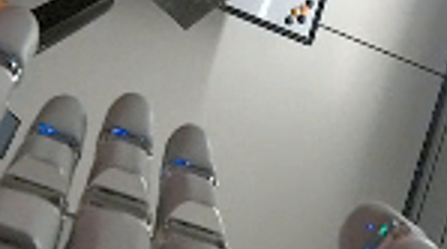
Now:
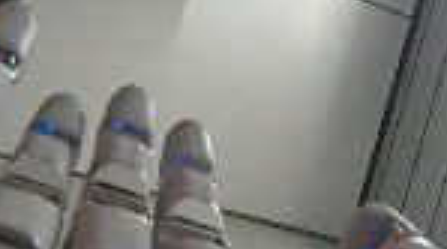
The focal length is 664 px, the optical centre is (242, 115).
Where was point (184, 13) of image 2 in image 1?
[213, 66]
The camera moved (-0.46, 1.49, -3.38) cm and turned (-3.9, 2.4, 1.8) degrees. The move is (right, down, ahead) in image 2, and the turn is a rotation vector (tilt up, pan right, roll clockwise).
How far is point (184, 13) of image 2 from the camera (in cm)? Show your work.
Match in image 1: (213, 66)
Lens distortion: small, but non-square pixels can throw off triangulation
Estimated depth ≈ 238.9 cm
